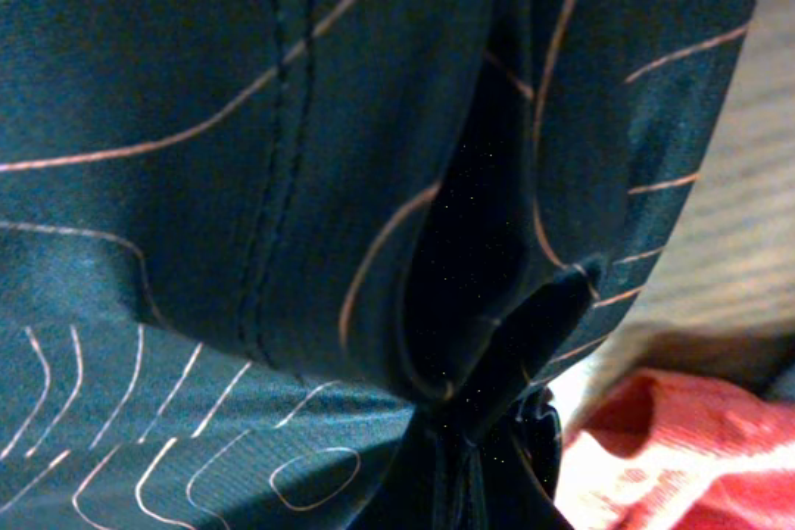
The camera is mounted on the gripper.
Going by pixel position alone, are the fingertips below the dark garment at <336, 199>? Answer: yes
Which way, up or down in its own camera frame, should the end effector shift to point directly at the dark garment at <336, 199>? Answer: up
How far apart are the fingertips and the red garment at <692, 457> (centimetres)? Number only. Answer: 4.3
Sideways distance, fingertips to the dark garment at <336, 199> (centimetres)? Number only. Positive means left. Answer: 1.5
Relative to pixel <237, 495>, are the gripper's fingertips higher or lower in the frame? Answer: higher
